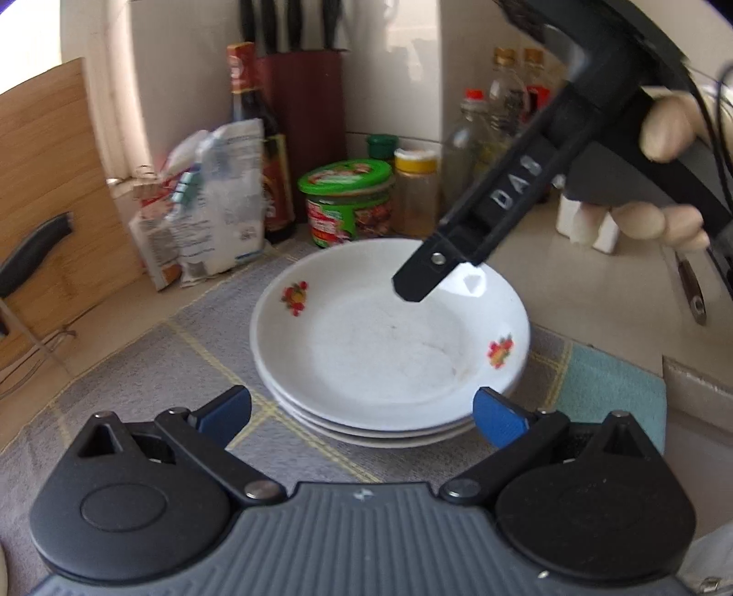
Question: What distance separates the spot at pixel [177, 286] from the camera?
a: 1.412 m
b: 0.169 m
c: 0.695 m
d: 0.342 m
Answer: d: 0.342 m

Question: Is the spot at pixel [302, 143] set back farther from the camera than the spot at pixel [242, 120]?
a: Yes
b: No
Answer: a: Yes

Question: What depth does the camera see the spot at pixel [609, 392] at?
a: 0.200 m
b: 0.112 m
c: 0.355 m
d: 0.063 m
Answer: a: 0.200 m

